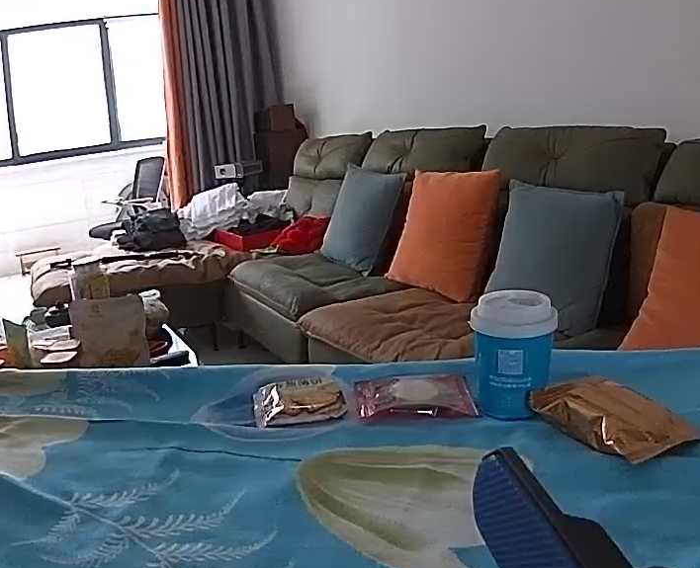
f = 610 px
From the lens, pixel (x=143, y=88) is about 15.4 ft away.
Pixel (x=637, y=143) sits 5.0 ft from the camera.
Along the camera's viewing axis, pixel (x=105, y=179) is 15.4 ft out.
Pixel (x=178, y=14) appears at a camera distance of 11.6 ft.
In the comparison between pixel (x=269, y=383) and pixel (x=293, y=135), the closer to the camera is pixel (x=269, y=383).
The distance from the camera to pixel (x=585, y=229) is 4.8 ft.
